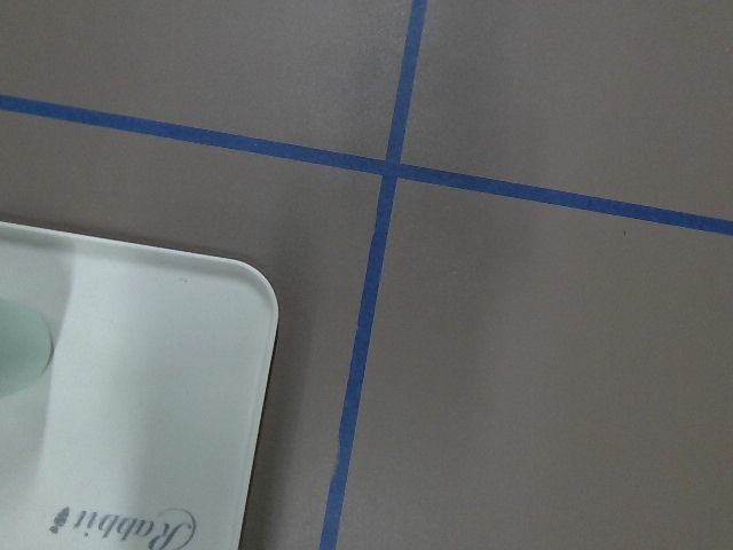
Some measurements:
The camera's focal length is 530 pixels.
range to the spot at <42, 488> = 0.331 metres.
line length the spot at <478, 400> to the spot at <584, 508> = 0.099 metres.
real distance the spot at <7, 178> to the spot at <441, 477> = 0.347 metres.
